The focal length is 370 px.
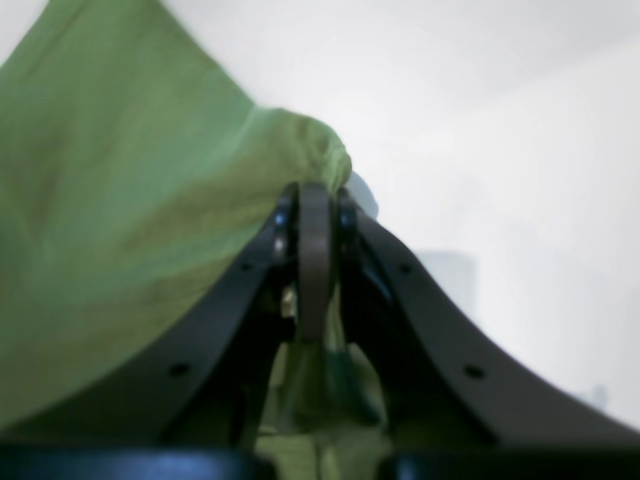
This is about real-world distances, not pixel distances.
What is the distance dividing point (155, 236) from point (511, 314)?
15.8 cm

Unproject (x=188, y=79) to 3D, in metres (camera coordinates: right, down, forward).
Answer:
(-0.056, -0.068, 0.156)

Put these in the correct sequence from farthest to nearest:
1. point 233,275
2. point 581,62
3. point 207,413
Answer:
point 581,62, point 233,275, point 207,413

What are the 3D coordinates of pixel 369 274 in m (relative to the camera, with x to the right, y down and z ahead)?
(0.011, 0.008, 0.085)

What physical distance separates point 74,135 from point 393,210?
143mm

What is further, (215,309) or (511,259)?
(511,259)

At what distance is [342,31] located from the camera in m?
0.160

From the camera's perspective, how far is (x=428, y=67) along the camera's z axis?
15.8 centimetres

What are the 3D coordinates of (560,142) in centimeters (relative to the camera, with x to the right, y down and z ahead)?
(10.3, -4.2, 15.5)

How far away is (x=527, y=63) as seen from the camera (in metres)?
0.153

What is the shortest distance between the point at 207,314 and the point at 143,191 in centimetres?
10.2

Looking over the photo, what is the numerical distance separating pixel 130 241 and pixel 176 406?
121mm

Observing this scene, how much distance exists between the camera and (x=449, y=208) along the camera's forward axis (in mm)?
163

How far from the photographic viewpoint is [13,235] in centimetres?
16.1

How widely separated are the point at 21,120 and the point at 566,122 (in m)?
0.236

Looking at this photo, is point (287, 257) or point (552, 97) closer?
point (287, 257)

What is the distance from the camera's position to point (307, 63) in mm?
164

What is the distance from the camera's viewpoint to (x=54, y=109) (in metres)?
0.159

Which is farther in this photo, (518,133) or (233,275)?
(518,133)

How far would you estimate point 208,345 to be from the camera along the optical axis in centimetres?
6.2

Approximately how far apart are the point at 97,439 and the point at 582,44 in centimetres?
20.3

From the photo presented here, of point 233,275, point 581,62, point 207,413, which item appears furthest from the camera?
point 581,62

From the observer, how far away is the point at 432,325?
66mm
